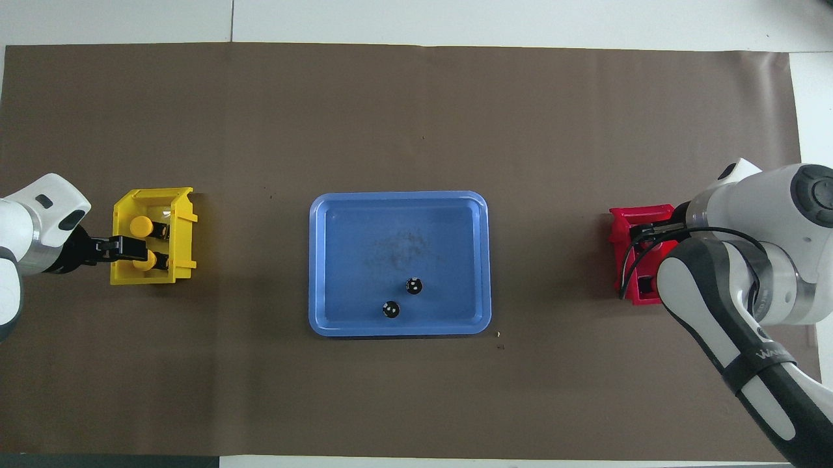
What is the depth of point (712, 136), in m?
0.879
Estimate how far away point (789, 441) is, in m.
0.389
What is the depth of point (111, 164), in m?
0.877
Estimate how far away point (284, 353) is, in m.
0.839
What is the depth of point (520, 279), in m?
0.847
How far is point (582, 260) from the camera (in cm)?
84.9
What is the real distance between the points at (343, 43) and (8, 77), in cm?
68.6
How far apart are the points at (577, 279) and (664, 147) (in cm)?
31.6
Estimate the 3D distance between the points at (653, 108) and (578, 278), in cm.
37.3
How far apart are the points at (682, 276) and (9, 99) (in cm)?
122.5
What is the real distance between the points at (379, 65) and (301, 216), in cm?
33.8
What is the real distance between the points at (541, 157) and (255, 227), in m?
0.573
